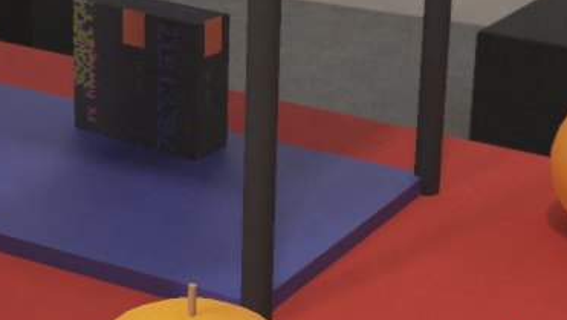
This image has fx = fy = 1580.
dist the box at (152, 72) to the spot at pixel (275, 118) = 7.8 inches
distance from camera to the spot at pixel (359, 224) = 29.1 inches
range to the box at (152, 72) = 31.9 inches
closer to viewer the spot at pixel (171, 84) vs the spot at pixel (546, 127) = the spot at pixel (171, 84)
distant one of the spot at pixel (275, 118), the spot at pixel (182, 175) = the spot at pixel (182, 175)
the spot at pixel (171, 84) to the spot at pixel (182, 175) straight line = 1.9 inches
